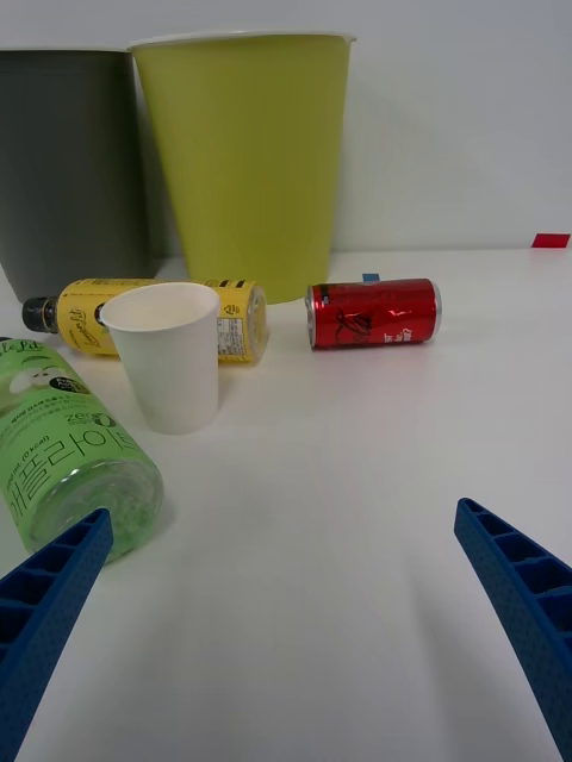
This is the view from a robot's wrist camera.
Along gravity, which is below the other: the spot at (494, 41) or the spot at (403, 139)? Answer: The spot at (403, 139).
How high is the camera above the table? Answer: About 19.3 cm.
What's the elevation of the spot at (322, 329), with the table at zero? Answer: About 2.5 cm.
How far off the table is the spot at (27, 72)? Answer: About 21.0 cm.
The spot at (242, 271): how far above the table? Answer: About 3.6 cm.
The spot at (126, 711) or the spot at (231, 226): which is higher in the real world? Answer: The spot at (231, 226).
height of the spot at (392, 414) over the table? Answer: About 0.0 cm.
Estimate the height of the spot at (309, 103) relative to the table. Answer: About 17.9 cm.
